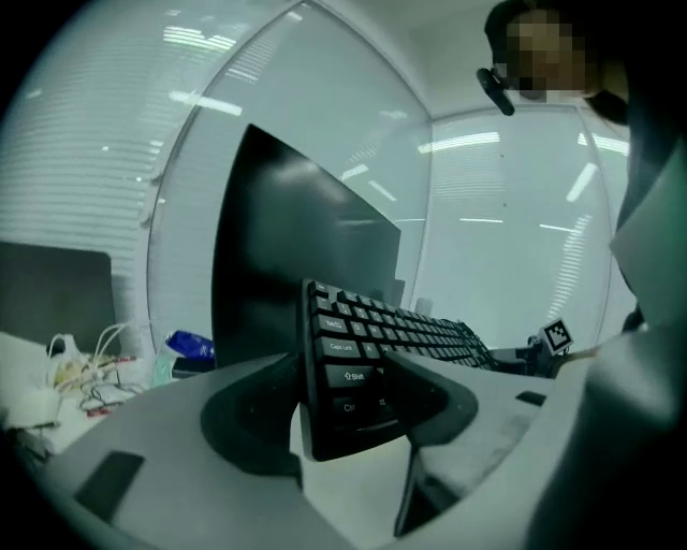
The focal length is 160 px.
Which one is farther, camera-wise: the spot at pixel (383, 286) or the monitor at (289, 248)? spot at pixel (383, 286)
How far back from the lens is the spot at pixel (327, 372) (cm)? 8.0
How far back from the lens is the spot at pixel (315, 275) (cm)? 30.8
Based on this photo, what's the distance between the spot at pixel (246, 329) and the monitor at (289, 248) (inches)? 5.5
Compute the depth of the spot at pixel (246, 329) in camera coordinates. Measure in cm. 21.2
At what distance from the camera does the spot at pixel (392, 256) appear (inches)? 24.0
